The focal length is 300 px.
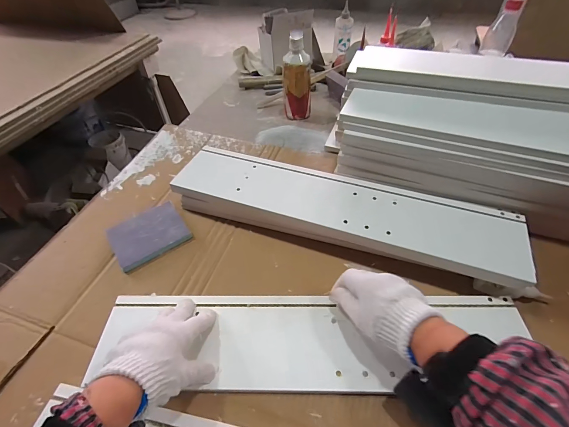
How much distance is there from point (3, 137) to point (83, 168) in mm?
612

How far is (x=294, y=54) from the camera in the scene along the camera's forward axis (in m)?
0.67

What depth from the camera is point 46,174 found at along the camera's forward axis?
148.7 centimetres

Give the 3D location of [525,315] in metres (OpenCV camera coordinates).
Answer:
(0.342, 0.145, 0.421)

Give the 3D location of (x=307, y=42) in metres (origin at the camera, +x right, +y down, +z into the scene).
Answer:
(0.071, -0.521, 0.899)

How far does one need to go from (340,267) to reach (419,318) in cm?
17.4

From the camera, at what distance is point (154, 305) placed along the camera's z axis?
1.384 ft

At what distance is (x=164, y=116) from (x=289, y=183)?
4.594 ft

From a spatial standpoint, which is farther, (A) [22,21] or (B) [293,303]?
(A) [22,21]

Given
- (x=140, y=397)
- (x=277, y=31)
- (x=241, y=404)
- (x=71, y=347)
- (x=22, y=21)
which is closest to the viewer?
(x=140, y=397)

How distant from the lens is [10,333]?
1.371 feet

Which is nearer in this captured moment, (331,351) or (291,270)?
(331,351)

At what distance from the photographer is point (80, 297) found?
454mm

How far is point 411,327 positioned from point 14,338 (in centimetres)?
52.0

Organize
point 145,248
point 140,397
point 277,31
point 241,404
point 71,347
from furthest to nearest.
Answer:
point 277,31
point 145,248
point 71,347
point 241,404
point 140,397

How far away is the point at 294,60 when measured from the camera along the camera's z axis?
2.226 ft

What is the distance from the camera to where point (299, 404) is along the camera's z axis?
0.35 m

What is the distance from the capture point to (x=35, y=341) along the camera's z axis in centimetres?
41.4

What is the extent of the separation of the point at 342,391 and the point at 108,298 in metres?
0.36

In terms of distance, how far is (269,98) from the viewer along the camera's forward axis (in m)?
0.85

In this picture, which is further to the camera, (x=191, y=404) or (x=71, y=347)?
(x=71, y=347)

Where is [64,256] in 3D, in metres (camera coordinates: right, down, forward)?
(-0.372, 0.073, 0.501)

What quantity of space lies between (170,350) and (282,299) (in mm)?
166
